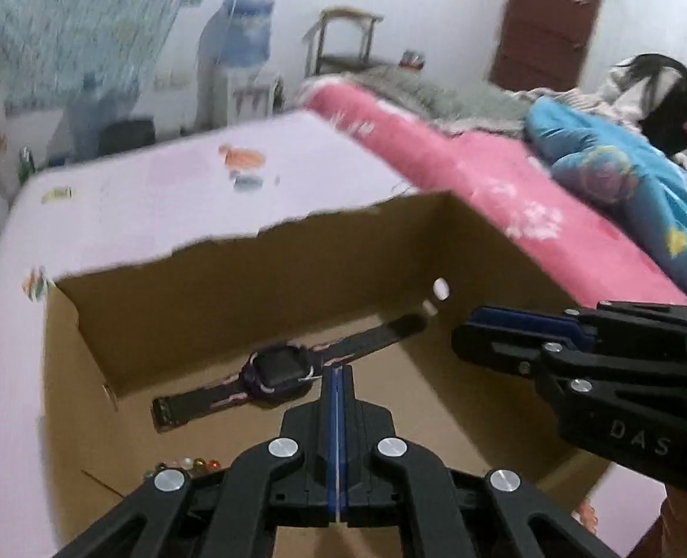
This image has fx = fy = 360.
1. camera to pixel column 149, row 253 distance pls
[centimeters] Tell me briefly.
It's 34cm away.
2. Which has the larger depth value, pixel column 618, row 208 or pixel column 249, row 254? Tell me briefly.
Farther: pixel column 618, row 208
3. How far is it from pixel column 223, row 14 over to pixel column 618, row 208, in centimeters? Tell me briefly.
They're about 179cm apart.
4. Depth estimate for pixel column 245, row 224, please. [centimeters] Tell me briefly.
Somewhere near 40cm.
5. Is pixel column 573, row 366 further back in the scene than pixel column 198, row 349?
No.
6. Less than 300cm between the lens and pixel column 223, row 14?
Yes.
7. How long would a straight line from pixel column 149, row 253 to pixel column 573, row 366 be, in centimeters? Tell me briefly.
approx 38cm
